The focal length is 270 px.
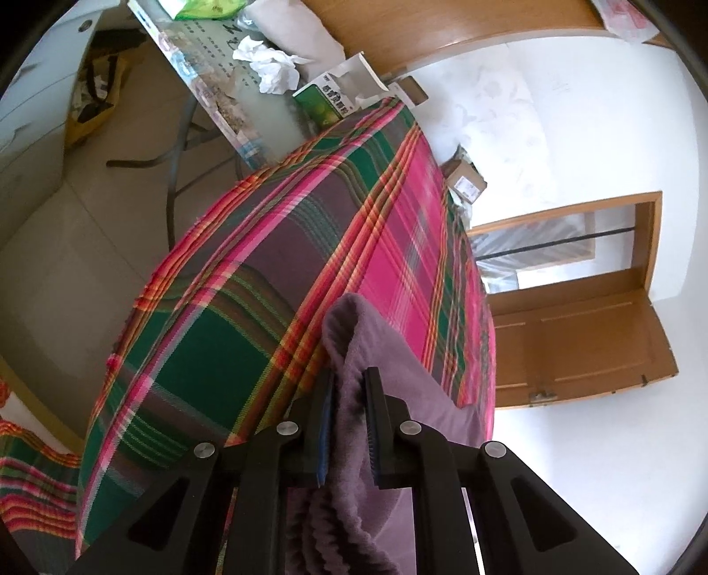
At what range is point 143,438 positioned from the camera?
0.063 metres

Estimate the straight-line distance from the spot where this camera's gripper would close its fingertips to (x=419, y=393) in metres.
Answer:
0.075

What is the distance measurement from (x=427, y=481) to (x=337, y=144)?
0.915 feet

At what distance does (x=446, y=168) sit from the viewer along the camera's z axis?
1.213 m

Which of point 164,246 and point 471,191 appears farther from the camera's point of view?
point 471,191

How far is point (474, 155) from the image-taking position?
116.9cm

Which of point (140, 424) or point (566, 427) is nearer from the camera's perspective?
point (140, 424)

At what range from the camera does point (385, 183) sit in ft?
0.809

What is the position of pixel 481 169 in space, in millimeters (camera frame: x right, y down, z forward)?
(686, -713, 1208)

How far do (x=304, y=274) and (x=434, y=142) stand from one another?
4.621 ft

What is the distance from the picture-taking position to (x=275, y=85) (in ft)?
0.919

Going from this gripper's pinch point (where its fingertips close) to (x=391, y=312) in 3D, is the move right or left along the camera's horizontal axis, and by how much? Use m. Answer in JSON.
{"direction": "right", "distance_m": 0.030}

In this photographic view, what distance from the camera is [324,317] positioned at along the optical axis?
0.457ft

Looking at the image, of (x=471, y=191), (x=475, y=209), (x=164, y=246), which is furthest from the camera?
(x=475, y=209)

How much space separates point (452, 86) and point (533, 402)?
178.6 centimetres

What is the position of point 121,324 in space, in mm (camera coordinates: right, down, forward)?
(-609, 58, 527)

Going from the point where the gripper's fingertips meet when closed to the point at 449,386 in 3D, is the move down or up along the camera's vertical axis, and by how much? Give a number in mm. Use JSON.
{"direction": "down", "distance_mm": 69}

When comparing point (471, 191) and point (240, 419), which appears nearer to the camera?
point (240, 419)

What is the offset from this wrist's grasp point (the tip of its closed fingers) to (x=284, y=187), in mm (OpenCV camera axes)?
(-46, -114, 41)

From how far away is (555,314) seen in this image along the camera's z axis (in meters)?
1.607

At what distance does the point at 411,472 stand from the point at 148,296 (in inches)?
7.45

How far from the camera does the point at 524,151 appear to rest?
1.040 metres

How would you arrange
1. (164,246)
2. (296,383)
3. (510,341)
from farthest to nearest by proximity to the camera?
(510,341) → (164,246) → (296,383)

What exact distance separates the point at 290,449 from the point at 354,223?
0.153 metres

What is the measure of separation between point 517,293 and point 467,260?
180.6cm

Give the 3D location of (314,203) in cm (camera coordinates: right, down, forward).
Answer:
(-2.3, -6.0, 15.5)

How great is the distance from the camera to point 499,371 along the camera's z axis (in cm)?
158.7
